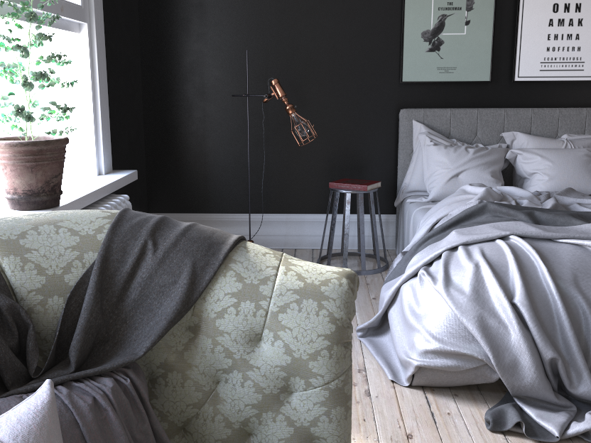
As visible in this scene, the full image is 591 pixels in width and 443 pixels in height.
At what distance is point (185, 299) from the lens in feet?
5.72

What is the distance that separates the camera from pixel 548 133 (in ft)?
18.0

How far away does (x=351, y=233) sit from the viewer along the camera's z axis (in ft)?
19.3

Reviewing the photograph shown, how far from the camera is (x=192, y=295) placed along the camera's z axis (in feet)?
5.79

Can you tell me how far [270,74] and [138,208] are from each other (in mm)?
1689

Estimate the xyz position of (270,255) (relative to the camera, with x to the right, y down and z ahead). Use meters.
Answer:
(-0.08, 0.10, 1.94)

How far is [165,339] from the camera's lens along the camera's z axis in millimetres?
1775

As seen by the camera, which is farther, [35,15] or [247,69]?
[247,69]

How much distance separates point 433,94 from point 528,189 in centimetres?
120

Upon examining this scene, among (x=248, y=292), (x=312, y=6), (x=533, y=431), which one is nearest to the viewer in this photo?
(x=248, y=292)

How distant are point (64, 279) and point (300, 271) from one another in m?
0.67

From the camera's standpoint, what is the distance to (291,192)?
5.85 m

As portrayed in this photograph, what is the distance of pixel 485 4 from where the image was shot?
5403mm

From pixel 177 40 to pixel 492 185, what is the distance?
2.98m

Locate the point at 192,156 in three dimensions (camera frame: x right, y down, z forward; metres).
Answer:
(-0.95, -0.60, 5.80)

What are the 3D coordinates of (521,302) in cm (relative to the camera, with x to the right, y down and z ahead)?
(107, 39, 302)

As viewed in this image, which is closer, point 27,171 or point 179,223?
point 179,223

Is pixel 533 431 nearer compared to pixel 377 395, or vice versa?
pixel 533 431

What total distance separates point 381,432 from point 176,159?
3.68m

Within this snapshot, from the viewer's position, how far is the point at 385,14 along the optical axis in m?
5.49

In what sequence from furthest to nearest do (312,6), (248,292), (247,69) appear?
(312,6)
(247,69)
(248,292)

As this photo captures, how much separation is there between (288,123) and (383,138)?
0.88 meters

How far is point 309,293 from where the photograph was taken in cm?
182
